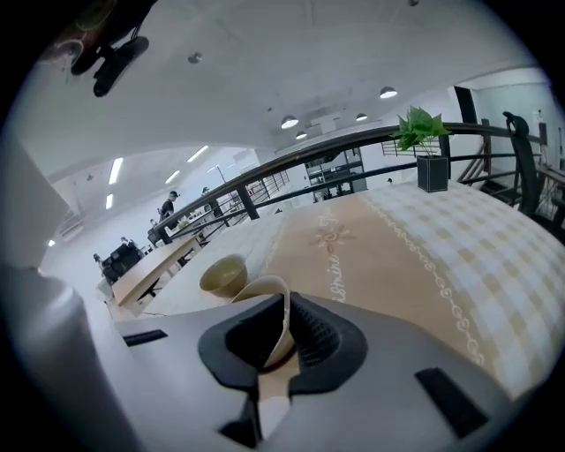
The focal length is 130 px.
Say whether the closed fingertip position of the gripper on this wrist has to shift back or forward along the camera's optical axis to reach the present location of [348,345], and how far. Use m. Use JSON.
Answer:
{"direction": "back", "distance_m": 0.063}

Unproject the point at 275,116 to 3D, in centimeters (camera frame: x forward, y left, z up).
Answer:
(389.9, 41.3, 389.2)

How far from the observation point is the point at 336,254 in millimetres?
267

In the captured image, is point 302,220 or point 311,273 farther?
point 302,220

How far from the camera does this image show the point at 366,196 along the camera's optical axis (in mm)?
479

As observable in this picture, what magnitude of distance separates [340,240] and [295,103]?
203.01 inches

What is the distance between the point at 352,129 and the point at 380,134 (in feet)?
21.60

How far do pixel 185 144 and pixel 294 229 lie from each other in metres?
2.96

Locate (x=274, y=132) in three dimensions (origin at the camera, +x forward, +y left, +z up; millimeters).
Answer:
(5117, 551, 4098)

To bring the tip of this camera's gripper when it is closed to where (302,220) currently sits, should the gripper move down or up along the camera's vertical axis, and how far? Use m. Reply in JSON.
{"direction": "up", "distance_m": 0.077}

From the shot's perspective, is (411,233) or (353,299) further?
(411,233)

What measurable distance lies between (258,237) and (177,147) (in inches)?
113.02

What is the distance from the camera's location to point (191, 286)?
333mm

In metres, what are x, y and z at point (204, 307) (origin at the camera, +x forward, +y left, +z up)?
(0.243, 0.185, -0.181)

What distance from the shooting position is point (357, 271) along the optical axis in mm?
210

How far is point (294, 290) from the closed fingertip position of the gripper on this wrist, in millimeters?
133

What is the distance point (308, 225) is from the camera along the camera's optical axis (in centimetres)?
43.2

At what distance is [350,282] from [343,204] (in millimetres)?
355

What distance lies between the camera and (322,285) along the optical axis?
0.697 ft

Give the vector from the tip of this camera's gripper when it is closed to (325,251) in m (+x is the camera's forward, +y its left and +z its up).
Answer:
(0.184, -0.091, -0.002)

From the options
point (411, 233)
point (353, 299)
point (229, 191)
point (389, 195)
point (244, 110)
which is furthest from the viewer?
point (244, 110)

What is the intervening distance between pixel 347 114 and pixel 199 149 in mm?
6094

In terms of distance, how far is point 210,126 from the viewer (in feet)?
7.55

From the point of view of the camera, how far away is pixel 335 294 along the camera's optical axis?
0.19 m

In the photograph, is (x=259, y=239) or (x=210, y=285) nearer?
(x=210, y=285)

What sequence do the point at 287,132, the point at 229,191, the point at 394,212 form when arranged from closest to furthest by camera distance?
1. the point at 394,212
2. the point at 229,191
3. the point at 287,132

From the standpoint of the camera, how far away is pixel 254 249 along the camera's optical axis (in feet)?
1.35
